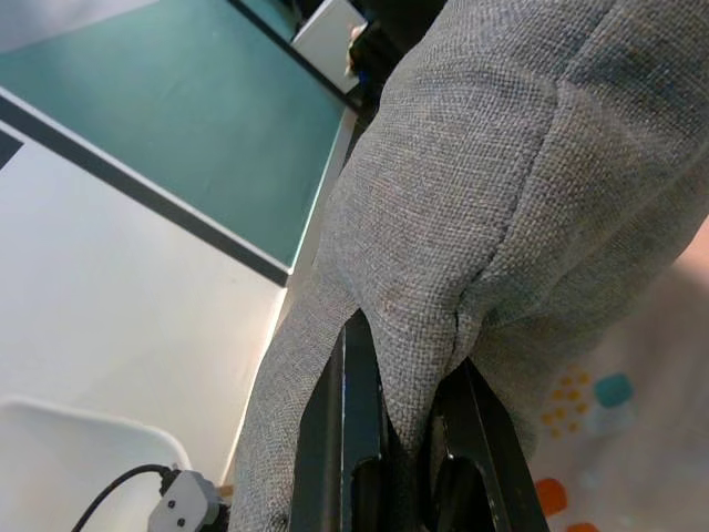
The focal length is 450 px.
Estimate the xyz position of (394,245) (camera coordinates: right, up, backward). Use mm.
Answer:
(7, 3, -78)

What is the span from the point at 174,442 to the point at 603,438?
873mm

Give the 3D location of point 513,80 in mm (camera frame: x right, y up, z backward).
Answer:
(27, 31, -76)

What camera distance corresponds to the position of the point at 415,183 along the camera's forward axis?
0.262 feet

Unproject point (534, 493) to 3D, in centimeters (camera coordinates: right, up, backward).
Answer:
(2.5, -3.2, -6.2)

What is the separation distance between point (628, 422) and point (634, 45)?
0.31m

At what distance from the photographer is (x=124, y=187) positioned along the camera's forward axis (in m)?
1.42

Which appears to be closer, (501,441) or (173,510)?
(501,441)

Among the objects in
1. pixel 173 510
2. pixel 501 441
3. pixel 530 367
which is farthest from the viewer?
pixel 173 510

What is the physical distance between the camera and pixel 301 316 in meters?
0.13

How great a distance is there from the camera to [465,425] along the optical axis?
0.07 meters

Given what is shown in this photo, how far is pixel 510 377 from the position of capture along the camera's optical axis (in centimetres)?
11.0

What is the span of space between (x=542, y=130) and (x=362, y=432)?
0.05 meters

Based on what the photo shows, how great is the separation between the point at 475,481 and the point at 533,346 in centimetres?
5.5

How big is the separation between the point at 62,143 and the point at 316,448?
156.5 centimetres

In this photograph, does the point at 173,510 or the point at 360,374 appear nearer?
the point at 360,374

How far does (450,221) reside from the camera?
7.2cm

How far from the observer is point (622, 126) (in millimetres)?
75

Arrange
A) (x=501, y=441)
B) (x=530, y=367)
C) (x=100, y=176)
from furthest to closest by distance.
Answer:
(x=100, y=176)
(x=530, y=367)
(x=501, y=441)

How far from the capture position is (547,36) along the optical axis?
7.7 centimetres

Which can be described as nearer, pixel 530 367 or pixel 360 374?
pixel 360 374

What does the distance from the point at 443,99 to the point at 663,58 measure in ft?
0.12

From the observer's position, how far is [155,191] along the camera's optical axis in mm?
1489
